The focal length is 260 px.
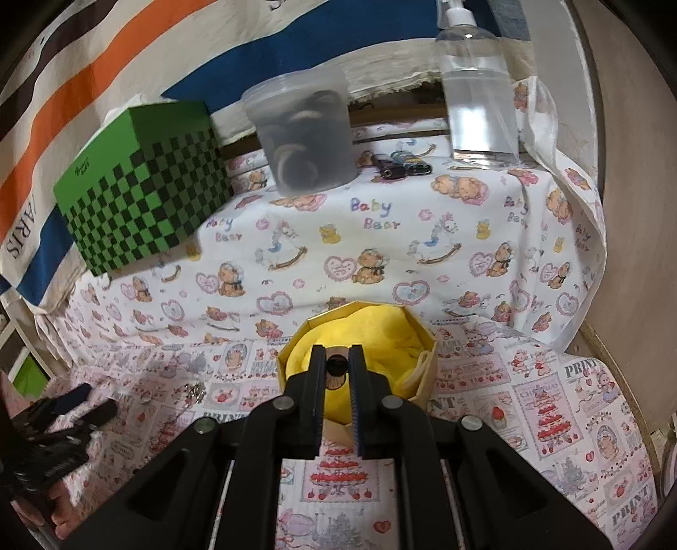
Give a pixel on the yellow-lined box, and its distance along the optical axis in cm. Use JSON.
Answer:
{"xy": [427, 381], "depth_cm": 16.0}

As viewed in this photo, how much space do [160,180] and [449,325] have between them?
11.81 inches

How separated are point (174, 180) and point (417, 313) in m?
0.265

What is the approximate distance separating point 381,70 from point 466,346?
10.90 inches

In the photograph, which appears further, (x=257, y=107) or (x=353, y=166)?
(x=353, y=166)

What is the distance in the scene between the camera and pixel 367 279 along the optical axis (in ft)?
0.769

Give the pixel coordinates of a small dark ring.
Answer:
(337, 367)

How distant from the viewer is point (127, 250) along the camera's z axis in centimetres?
19.3

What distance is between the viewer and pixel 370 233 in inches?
7.91

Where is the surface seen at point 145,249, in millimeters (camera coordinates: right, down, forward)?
(-179, -34, 193)

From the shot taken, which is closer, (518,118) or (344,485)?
(344,485)

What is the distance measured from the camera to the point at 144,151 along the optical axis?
0.141m

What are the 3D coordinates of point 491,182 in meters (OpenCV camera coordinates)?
(0.124, -0.083, 0.170)

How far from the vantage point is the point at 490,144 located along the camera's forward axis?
0.630 ft

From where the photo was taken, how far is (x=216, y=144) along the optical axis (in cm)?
25.1

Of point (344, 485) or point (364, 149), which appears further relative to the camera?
point (364, 149)

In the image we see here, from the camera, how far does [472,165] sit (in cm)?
19.1

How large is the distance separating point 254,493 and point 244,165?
316mm

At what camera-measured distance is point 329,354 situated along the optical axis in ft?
0.400
